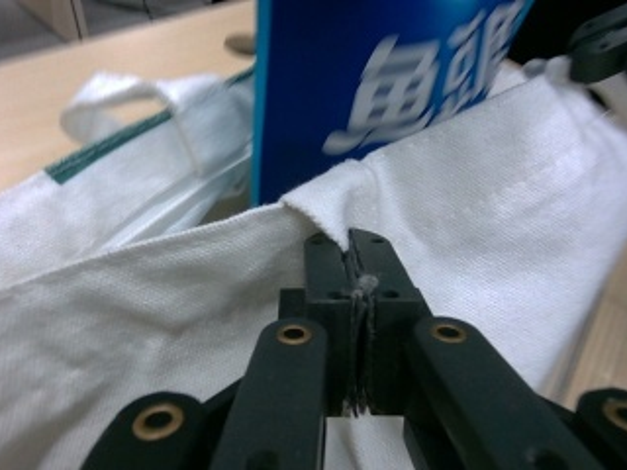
In this image, the depth of pixel (604, 239) is roughly 19 centimeters.
Weighing pixel (243, 349) against pixel (30, 47) for camera distance, the nearer is pixel (243, 349).
The vector from pixel (48, 128) to pixel (535, 169) has a length of 32 centimeters.
Relative to the camera, pixel (202, 365) sits at a depth of 16 centimeters.
Between pixel (535, 169) and pixel (48, 128), the one closer to the camera is pixel (535, 169).
By my estimate, pixel (551, 163) is 19 centimeters from the camera.
